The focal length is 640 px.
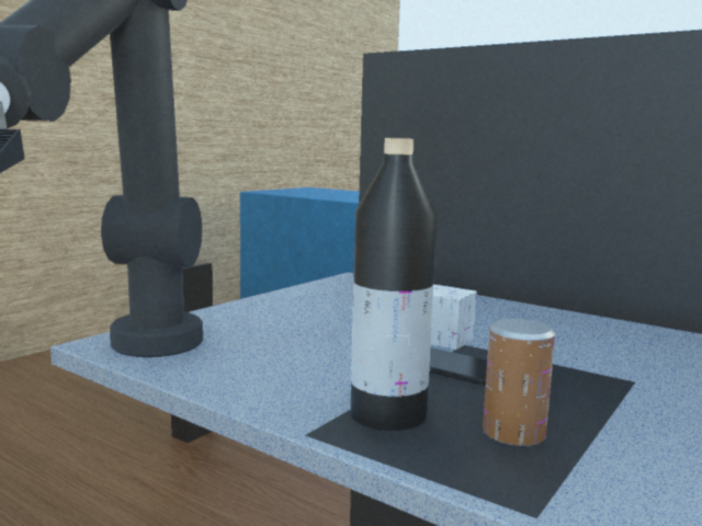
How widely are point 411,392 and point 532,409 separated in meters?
0.126

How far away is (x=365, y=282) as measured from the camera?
0.673 m

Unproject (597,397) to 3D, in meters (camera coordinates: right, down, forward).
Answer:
(0.308, 0.168, 0.798)

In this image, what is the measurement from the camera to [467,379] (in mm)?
837

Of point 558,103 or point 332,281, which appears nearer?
point 558,103

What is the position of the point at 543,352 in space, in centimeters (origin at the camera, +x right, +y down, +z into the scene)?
(19.3, 9.0, 64.0)

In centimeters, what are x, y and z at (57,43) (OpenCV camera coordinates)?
(-33.1, -24.8, 72.1)

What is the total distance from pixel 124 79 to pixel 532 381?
631 mm

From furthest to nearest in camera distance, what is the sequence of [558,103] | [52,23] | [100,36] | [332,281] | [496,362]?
[332,281]
[558,103]
[100,36]
[52,23]
[496,362]

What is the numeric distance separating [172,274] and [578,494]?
60.8cm

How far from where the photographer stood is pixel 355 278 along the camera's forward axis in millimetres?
690

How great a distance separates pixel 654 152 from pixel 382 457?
0.818m

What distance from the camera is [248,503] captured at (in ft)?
6.813

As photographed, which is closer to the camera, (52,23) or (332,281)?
(52,23)

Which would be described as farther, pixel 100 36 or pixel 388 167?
pixel 100 36

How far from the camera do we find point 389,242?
2.141 feet

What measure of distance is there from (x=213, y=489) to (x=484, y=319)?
1.400 m

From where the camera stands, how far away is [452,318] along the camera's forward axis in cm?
96.2

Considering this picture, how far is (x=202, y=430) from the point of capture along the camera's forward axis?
252.4 centimetres

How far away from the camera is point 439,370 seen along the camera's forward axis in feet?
2.820

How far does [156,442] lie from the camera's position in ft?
8.124

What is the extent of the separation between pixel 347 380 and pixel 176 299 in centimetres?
28.7

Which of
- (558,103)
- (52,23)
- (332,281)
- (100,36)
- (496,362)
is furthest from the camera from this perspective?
(332,281)
